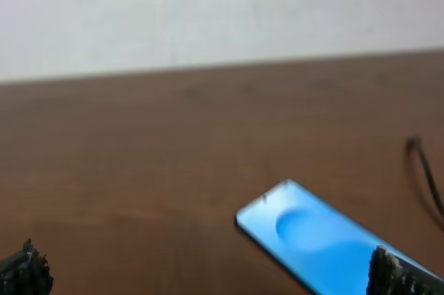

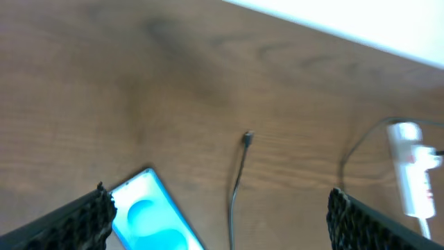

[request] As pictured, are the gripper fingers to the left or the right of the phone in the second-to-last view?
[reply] left
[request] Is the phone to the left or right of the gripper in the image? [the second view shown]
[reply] left
